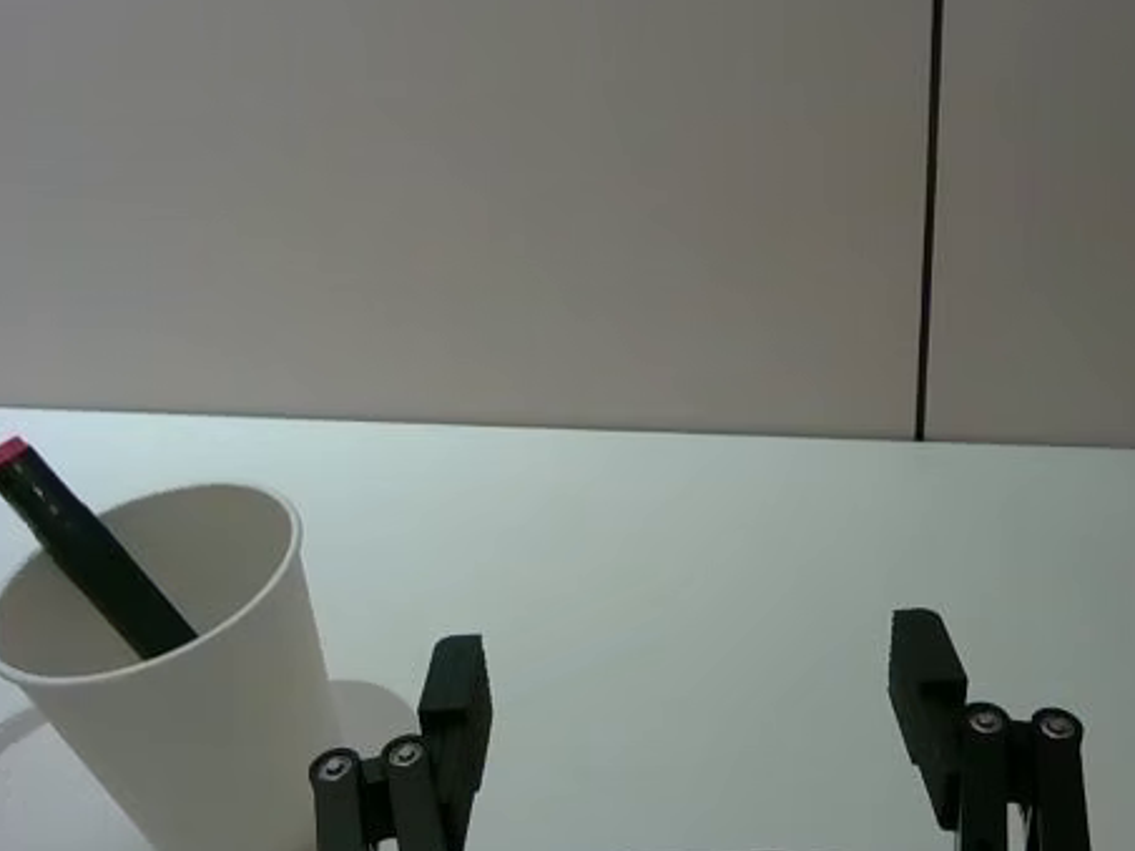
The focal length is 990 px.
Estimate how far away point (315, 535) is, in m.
0.49
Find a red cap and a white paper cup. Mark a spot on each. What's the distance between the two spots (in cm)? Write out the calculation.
Red cap: pixel (6, 453), depth ≈ 29.7 cm
White paper cup: pixel (164, 704), depth ≈ 27.2 cm
Gap across the image ≈ 9.1 cm
Depth gap = 29.7 − 27.2 = 2.5 cm
Straight-line distance = √(gap across the image² + depth gap²) = √(9.1² + 2.5²) = 9.4 cm
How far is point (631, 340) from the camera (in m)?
0.51
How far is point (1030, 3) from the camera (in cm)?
39.2
